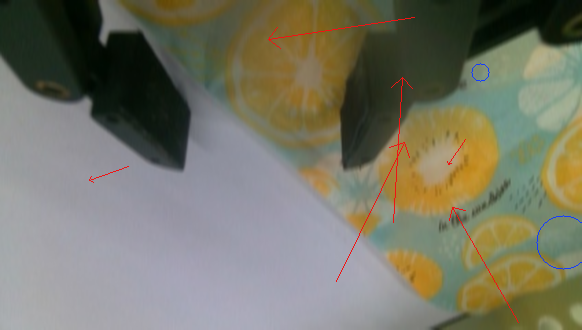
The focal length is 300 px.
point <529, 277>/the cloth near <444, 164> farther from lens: point <529, 277>
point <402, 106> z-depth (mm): 65
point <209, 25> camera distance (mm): 86
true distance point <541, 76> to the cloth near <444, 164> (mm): 42
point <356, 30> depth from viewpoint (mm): 89
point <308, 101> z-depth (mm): 99
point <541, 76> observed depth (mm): 99
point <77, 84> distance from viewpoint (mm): 59
